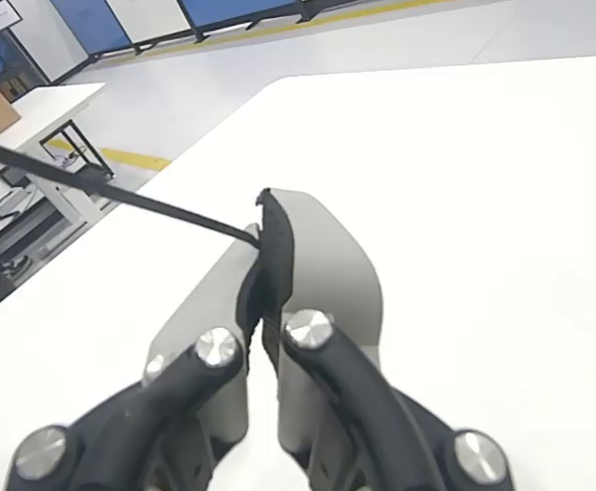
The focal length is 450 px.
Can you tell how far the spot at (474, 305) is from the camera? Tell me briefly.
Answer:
Somewhere near 0.260 m.
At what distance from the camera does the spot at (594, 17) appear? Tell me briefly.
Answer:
About 1.496 m.
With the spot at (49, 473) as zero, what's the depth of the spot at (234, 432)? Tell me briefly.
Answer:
Roughly 0.020 m farther from the camera.
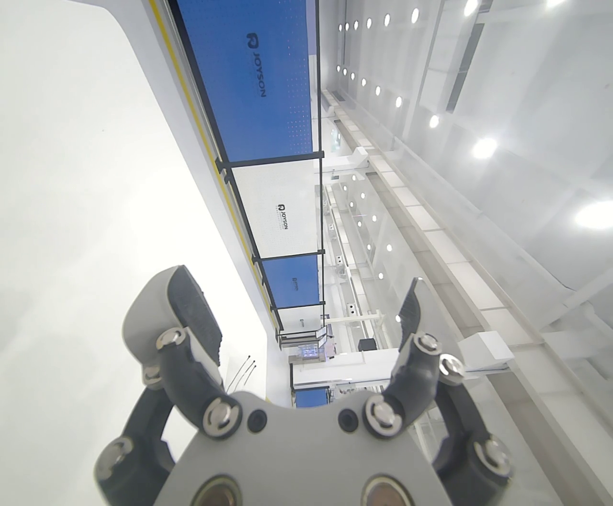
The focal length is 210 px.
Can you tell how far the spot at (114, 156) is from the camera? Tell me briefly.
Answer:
Somewhere near 0.236 m.
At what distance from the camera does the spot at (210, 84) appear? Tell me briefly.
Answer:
About 1.145 m.
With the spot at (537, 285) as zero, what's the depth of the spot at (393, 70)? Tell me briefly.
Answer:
Roughly 1.962 m farther from the camera.
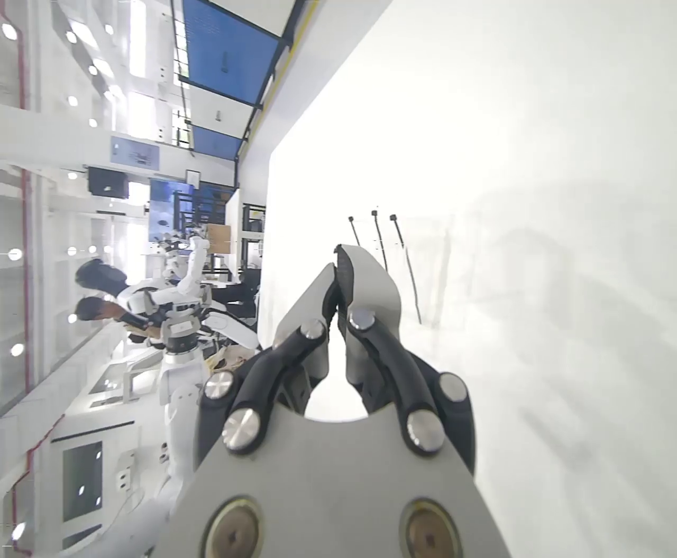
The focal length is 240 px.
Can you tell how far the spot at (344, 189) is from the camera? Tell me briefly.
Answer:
Somewhere near 0.336 m.
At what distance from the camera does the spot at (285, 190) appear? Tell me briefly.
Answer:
About 0.562 m.
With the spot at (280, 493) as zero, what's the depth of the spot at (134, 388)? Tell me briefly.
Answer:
Roughly 4.017 m farther from the camera.
